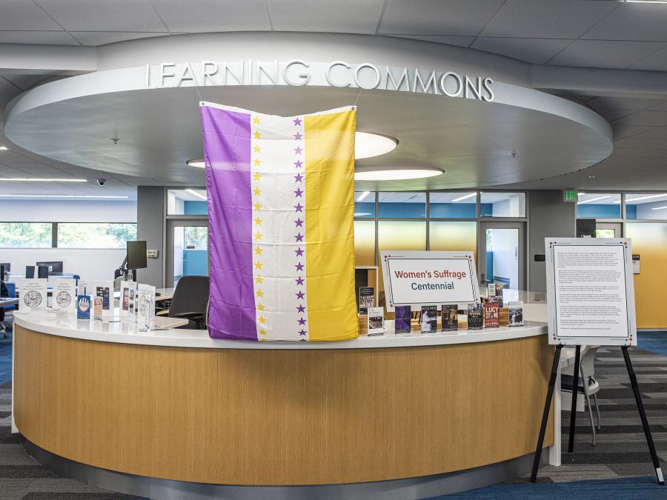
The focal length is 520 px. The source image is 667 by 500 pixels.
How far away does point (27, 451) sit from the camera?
12.8 feet

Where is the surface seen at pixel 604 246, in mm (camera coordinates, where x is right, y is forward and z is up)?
(1857, 3543, 25)

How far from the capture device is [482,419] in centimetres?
334

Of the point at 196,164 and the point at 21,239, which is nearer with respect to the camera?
the point at 196,164

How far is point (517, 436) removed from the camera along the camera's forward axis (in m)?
3.47

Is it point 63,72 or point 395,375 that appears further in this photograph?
point 63,72

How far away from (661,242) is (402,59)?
10141mm

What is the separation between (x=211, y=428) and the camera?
3060 mm

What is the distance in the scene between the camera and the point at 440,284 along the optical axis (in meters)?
3.66

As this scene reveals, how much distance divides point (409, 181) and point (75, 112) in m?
5.77

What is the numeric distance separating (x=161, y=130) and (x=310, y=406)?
3222mm

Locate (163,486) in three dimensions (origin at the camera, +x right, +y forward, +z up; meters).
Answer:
(-1.03, 3.11, -1.43)

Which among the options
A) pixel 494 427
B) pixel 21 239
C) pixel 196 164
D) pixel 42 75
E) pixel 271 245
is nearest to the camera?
pixel 271 245

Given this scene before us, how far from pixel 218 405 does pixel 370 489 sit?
3.41 ft

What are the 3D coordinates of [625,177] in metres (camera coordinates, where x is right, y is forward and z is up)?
(5.20, 9.21, 1.29)

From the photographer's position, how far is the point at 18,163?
26.0 feet

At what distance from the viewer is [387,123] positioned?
4728 mm

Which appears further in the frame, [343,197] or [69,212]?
[69,212]

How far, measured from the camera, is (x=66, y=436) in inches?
134

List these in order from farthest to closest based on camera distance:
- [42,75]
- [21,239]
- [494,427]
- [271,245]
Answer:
[21,239] > [42,75] > [494,427] > [271,245]

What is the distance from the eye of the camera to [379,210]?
1073 centimetres

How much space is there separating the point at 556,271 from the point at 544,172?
179 inches

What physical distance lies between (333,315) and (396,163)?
15.6 feet
